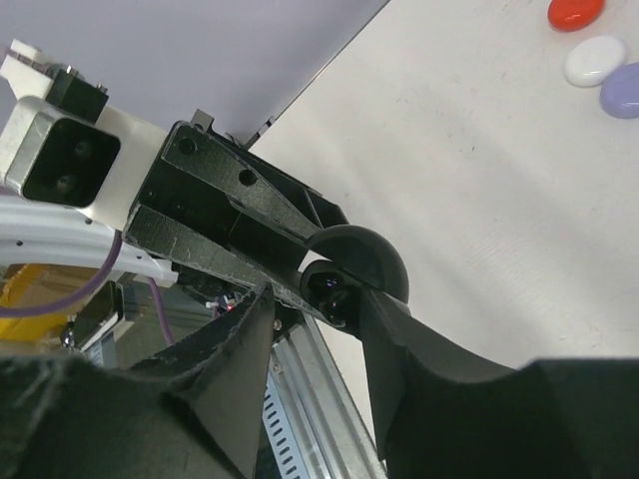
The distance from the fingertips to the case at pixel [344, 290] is 1.1 centimetres.
